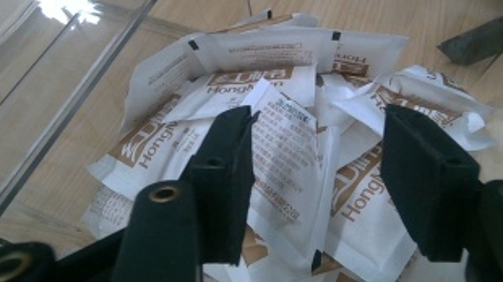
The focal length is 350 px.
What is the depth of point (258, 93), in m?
0.149
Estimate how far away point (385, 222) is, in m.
0.127
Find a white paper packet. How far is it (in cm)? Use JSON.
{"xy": [221, 91], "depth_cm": 16.9}
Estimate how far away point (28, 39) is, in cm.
25.9
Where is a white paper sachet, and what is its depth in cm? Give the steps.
Pixel: (291, 192)
Edge pixels: (283, 96), (293, 266)
Span in the image = √((293 - 283)² + (266 - 96)²) = 170 px
Actual span ≈ 6.3 cm
Distance = focal length · actual span / span in the image = 350 · 6.3 / 170 = 13.0 cm
